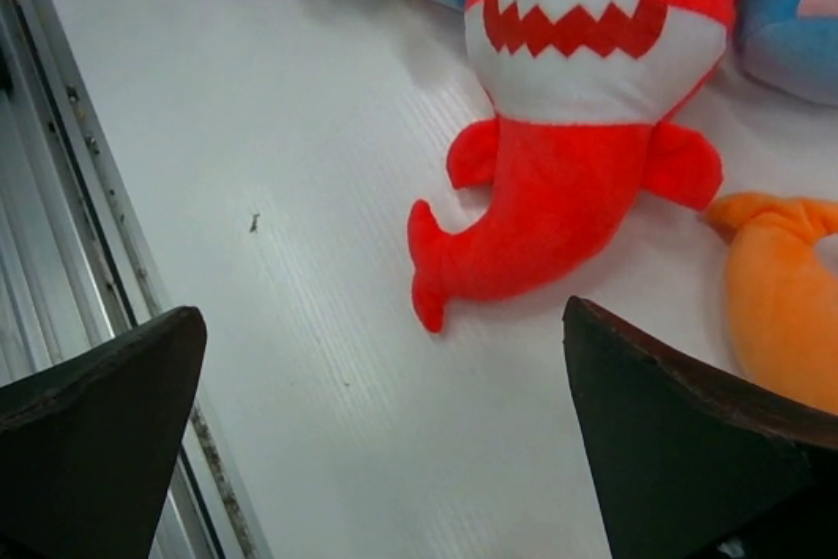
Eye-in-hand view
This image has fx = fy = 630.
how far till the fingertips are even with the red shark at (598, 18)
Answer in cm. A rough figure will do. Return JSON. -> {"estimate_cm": 15}
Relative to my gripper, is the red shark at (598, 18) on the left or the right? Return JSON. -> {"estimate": "right"}
